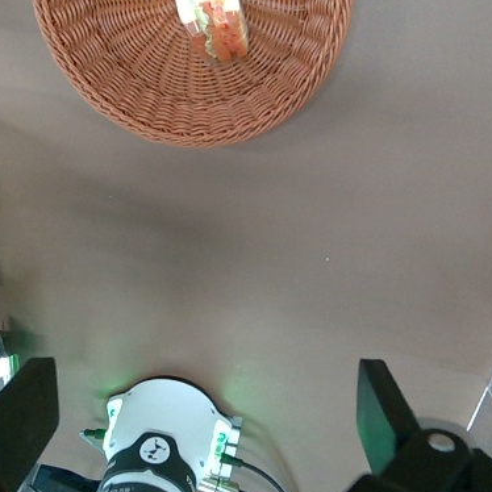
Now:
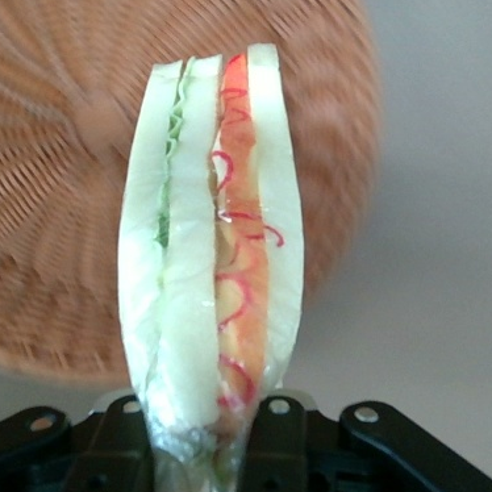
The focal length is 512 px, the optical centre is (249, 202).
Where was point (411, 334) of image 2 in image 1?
[387, 115]
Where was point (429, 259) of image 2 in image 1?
[395, 65]
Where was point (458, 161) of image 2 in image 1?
out of view
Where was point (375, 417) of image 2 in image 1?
on the gripper
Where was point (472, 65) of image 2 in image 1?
out of view
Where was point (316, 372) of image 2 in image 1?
[330, 144]
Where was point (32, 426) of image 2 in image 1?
on the gripper
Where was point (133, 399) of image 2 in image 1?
on the gripper
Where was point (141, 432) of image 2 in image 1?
on the gripper
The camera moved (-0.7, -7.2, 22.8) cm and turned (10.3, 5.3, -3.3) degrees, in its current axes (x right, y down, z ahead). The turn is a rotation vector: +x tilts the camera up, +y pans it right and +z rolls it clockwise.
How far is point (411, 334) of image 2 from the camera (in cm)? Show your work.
Match in image 1: (387, 115)
Lens distortion: small
Corrected for the turn = (387, 115) rotated by (-10.3, -5.3, 3.3) degrees = (338, 215)
Shift in y = 215 - 334 = -119 px
Pixels from centre = 215 - 202 = 13 px
Depth = (focal length × move down - pixels from centre × move ahead) / shift = (512 × (-7.2) - 13 × 22.8) / (-119) = (-3686.4 - 296.4) / (-119) = -3982.8 / (-119) = 33.5 cm
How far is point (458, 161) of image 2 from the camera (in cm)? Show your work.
Match in image 1: out of view, so can't triangulate
Depth by eye ≈ 29.9 cm
